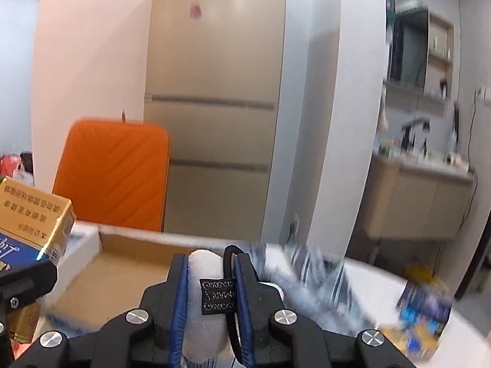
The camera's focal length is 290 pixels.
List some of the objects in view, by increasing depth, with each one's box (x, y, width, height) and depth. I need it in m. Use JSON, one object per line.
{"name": "cardboard box", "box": [50, 232, 146, 98], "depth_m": 0.370}
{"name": "orange chair", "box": [52, 119, 118, 112], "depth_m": 0.713}
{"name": "bathroom sink cabinet", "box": [357, 155, 116, 85], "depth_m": 1.190}

